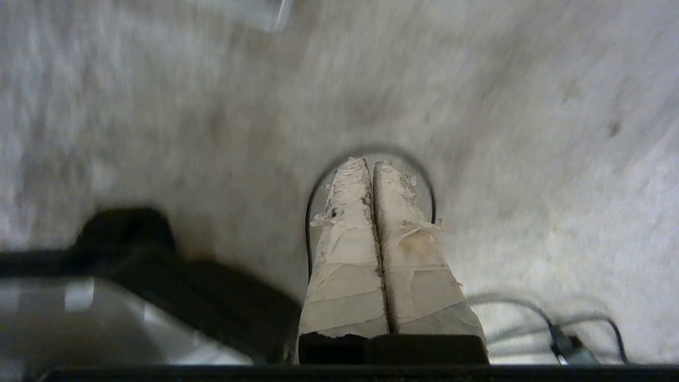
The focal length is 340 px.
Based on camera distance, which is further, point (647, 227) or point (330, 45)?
point (647, 227)

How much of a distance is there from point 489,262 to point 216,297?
0.403 meters

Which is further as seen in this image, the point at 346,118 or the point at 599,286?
the point at 599,286

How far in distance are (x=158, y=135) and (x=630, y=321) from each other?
81.4 cm

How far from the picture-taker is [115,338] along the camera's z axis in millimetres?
299

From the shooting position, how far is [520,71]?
45.3 centimetres

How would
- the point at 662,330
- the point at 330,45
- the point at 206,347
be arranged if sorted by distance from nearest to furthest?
the point at 206,347
the point at 330,45
the point at 662,330

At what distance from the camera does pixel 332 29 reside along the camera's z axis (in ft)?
1.484

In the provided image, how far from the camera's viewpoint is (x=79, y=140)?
0.512 m

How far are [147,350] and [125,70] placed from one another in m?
0.385

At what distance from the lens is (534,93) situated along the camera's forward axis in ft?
1.507

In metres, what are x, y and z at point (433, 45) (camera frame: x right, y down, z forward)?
(0.124, -0.198, 0.450)

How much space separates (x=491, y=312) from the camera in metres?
0.555

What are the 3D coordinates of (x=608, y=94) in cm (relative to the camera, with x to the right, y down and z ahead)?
(36.4, -13.6, 45.7)

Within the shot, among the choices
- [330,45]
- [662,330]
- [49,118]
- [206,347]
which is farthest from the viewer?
[662,330]

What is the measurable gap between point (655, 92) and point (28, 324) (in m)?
0.759

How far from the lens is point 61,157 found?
0.521 meters

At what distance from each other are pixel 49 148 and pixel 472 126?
0.633 m

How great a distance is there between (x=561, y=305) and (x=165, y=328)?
576 mm

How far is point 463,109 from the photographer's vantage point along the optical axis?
470 mm

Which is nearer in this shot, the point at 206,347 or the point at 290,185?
the point at 206,347

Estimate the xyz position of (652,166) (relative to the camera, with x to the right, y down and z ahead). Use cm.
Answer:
(45.1, -4.1, 48.7)

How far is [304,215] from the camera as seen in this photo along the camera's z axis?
0.525m
